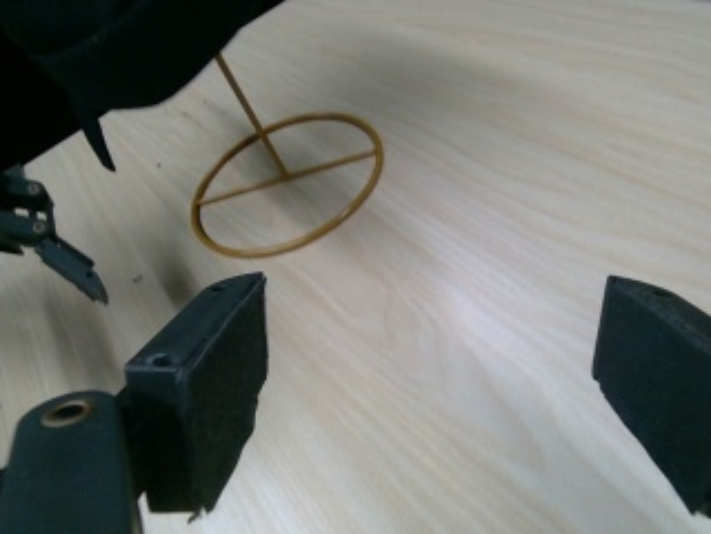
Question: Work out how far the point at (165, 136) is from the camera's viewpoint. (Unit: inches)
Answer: It's 19.7 in away.

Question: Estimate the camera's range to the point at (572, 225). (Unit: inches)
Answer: 10.7 in from the camera.

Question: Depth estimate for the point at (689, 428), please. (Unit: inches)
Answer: Its depth is about 2.7 in.

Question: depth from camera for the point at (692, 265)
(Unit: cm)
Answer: It's roughly 23.4 cm from the lens.

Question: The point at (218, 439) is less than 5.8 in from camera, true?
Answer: yep

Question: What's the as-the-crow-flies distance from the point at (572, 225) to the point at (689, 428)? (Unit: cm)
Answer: About 22.1 cm apart.

